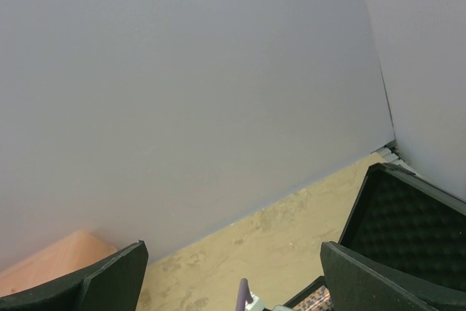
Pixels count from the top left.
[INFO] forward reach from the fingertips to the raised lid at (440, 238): 137 mm
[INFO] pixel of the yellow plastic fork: no yellow plastic fork in view
